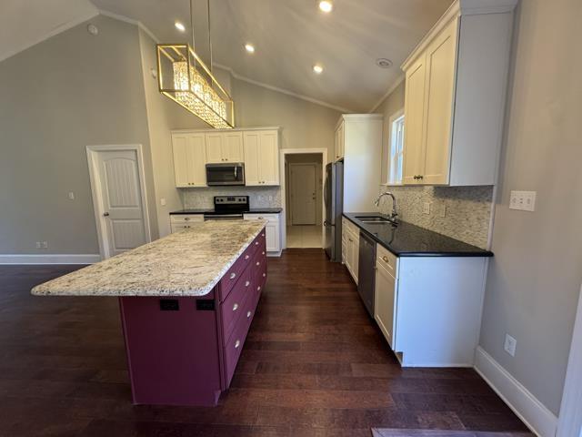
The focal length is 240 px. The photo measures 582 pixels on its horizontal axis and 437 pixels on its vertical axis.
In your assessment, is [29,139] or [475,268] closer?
[475,268]

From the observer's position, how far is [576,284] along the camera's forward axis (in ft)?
3.66

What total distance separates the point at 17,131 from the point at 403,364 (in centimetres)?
637

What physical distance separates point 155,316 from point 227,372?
564 mm

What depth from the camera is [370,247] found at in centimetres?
226

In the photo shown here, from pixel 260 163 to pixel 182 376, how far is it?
3.71m

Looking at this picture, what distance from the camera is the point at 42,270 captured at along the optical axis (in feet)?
12.9

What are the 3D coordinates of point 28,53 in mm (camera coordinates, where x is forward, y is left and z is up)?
(3756, 4170, 2624)

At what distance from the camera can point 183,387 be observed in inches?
57.5

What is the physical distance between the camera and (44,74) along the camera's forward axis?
3.81 m

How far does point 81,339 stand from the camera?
7.04 ft

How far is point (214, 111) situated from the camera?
2.19 m

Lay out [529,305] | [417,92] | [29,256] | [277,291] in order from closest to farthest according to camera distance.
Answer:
[529,305], [417,92], [277,291], [29,256]

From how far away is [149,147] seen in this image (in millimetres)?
3904

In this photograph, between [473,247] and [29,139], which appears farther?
[29,139]

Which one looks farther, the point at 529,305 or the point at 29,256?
the point at 29,256

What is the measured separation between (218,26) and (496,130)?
11.8 feet

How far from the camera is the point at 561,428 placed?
3.78ft

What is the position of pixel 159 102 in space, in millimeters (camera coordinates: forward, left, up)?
(4156, 2311, 2039)

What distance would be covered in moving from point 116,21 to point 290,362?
5228 mm

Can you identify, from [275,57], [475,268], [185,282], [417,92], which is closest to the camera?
[185,282]

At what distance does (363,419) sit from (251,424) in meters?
0.65

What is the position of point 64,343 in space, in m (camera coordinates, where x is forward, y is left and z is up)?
(2.09, 2.00, -1.10)
